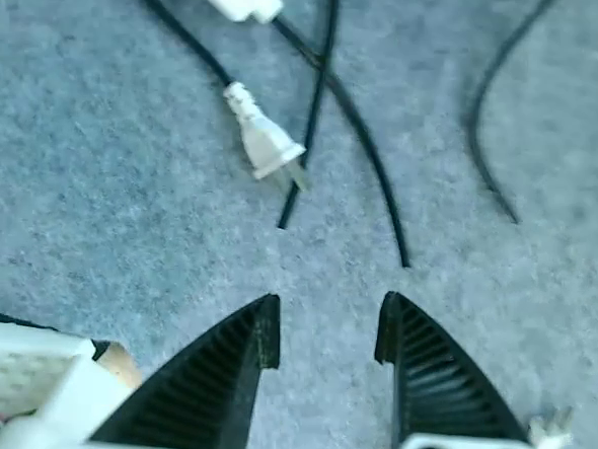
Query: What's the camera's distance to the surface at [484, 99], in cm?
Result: 21.6
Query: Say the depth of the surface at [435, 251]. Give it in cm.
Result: 23.3
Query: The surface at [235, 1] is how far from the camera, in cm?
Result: 17.5
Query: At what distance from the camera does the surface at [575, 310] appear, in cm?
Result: 25.7
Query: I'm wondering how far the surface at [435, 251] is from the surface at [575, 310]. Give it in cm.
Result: 9.7
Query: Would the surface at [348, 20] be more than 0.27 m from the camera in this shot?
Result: No
